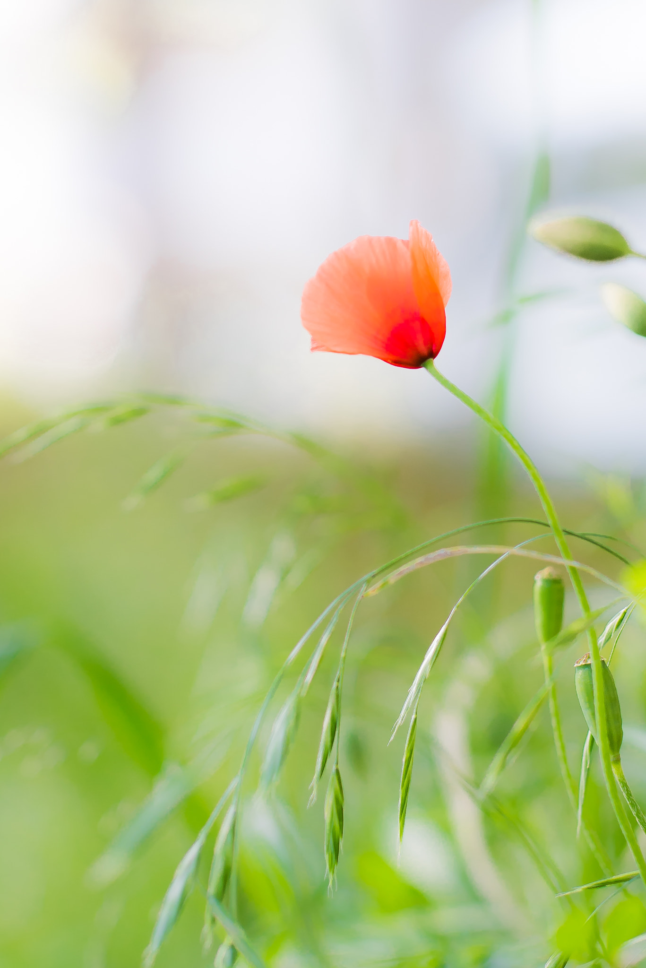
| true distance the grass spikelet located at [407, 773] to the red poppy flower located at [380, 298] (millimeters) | 83 |
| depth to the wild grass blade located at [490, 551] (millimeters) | 162 |
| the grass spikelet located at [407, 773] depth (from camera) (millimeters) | 149 |
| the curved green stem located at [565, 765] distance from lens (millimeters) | 160 |
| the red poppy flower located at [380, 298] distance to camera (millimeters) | 166 |
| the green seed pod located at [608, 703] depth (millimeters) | 154 |
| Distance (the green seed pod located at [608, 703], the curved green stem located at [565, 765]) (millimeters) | 15 |
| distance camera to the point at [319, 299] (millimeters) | 169 |
